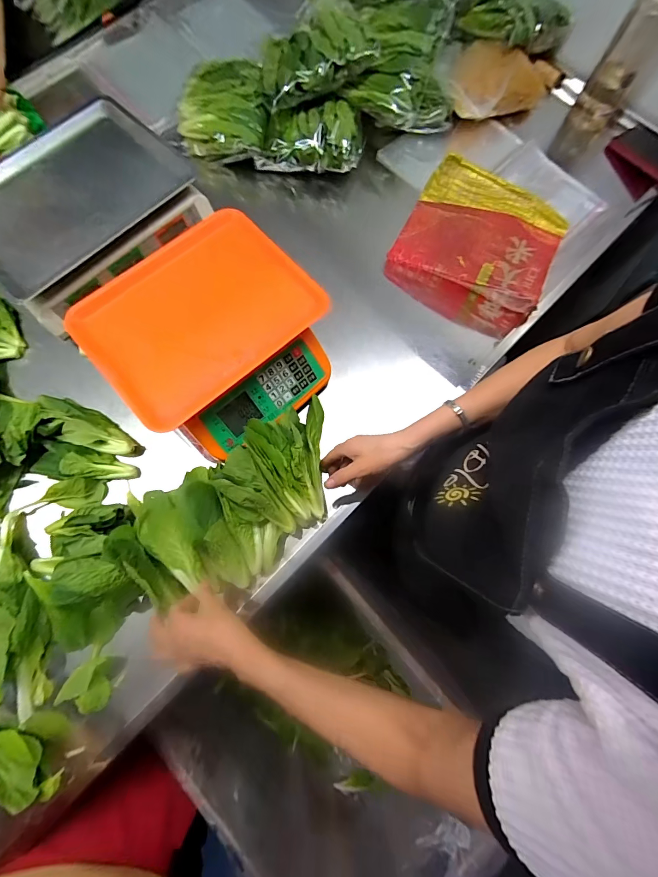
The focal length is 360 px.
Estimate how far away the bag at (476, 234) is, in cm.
67.0
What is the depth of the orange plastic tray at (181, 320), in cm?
49.9
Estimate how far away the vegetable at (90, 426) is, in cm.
55.8
